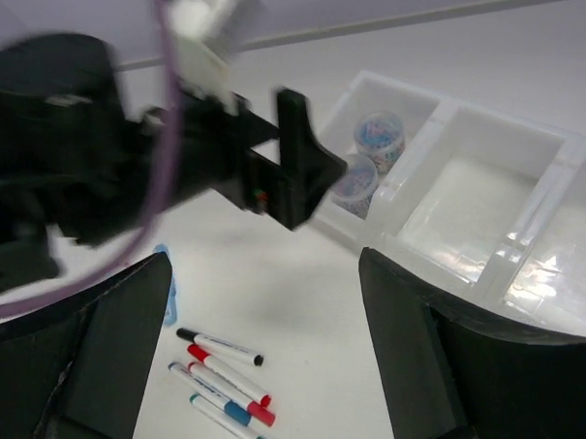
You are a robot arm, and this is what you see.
How far should the hand move laterally to line up with the divided plastic tray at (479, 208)? Roughly is fine.
23 cm to the right
Give the along-axis distance from the fingertip plane to the divided plastic tray. Roughly is fine.
18 cm
